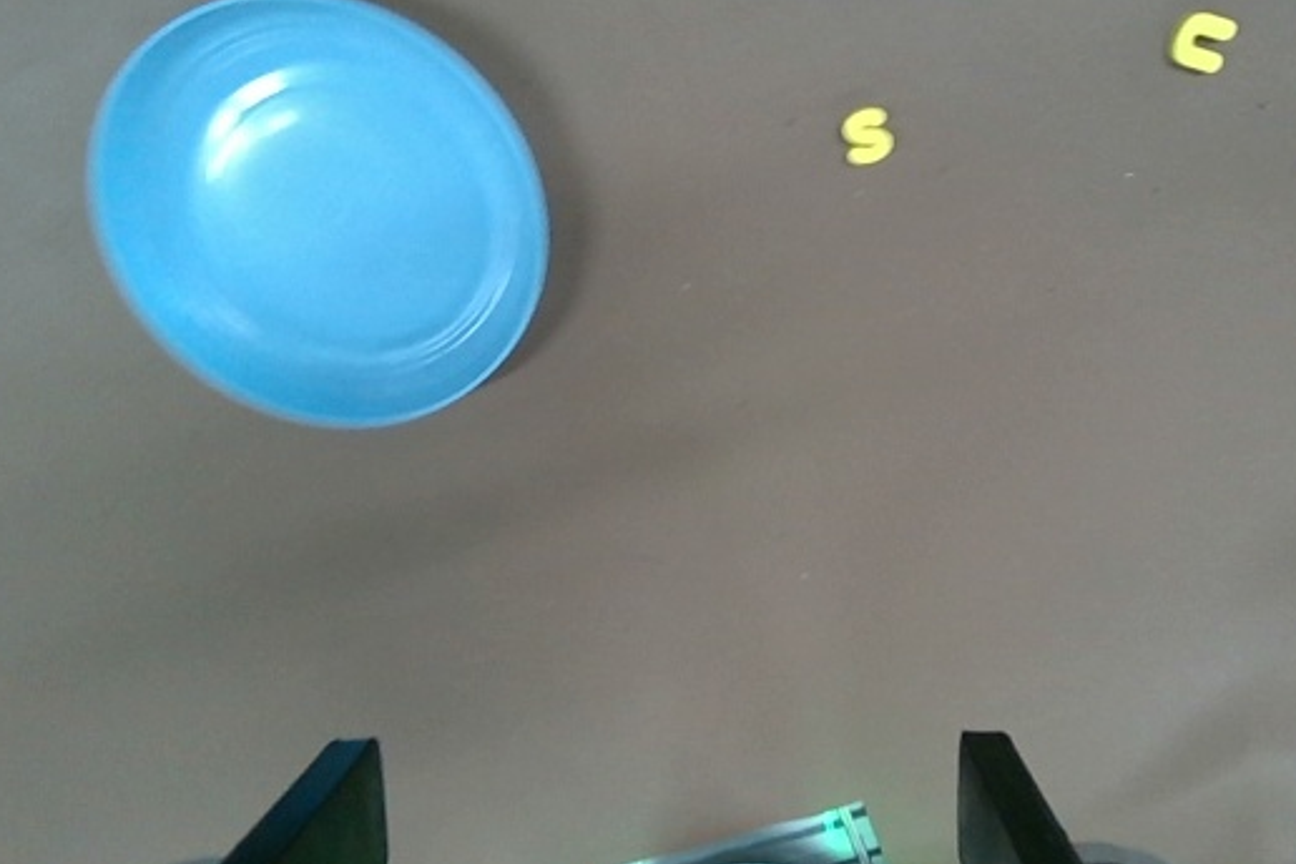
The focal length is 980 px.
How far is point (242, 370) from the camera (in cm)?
46.9
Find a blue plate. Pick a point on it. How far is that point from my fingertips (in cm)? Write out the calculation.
Where the fingertips would meet: pixel (677, 758), depth: about 16.4 cm
Blue plate: pixel (320, 204), depth: about 45.1 cm
Forward = object depth - fingertip depth = 45.1 - 16.4 = 28.7 cm
Right of the fingertips: about -18.4 cm
Down from the fingertips: about -14.9 cm
Distance = sqrt(forward^2 + right^2 + down^2) = sqrt(28.7^2 + (-18.4)^2 + (-14.9)^2) = 37.2 cm
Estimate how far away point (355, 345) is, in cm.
47.8
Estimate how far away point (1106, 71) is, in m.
0.446
